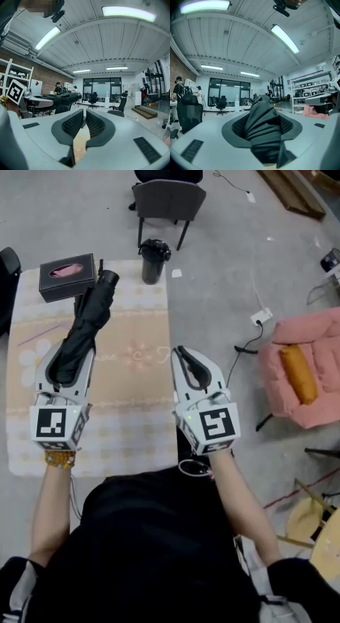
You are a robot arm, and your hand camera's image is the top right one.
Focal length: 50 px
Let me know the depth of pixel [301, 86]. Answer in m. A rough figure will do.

Approximately 1.80 m

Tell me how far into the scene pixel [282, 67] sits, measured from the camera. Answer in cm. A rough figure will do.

Approximately 286 cm

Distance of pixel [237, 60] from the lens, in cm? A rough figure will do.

Approximately 243 cm

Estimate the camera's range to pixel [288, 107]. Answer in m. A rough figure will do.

Approximately 3.04 m

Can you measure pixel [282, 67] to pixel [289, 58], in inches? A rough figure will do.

Approximately 35 in

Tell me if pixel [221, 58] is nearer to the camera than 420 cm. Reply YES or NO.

YES

